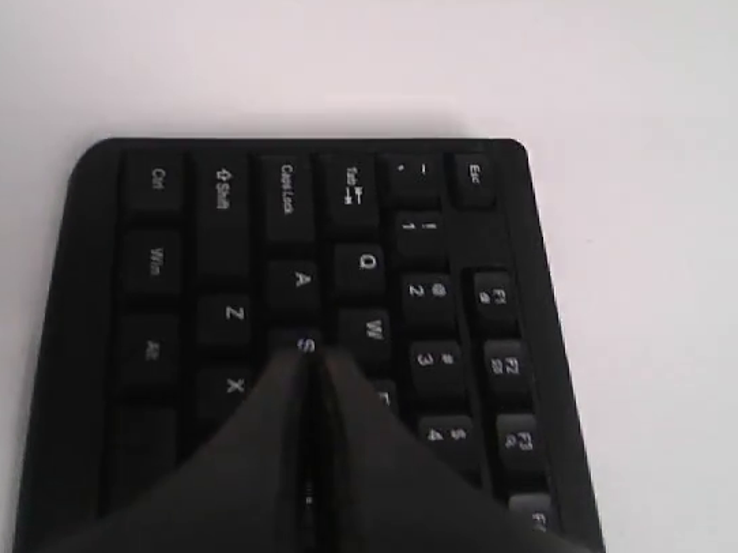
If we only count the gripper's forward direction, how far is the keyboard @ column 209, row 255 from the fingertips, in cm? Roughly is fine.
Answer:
7 centimetres
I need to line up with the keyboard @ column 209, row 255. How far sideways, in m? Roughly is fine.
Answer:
0.03 metres left
